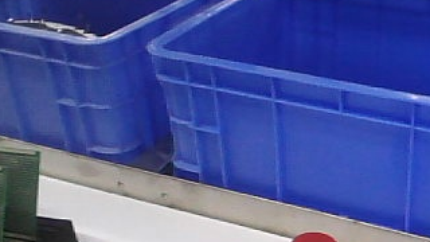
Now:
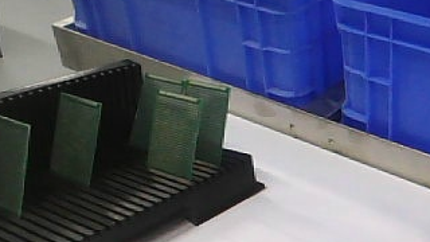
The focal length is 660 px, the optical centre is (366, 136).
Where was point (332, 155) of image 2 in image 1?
[165, 210]
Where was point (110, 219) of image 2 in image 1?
out of view
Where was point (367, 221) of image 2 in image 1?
out of view
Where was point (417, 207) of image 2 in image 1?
out of view
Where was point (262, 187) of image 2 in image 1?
out of view
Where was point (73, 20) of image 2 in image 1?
out of view
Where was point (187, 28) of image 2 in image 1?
out of view
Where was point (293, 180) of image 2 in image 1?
out of view
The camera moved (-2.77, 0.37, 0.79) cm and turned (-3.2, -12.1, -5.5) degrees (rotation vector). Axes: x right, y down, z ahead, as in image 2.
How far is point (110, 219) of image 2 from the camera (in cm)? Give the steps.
Same point in image 1: out of view, so can't triangulate
Estimated depth: about 53.8 cm
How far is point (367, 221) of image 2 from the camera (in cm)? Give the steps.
Same point in image 1: out of view, so can't triangulate
Estimated depth: about 62.8 cm
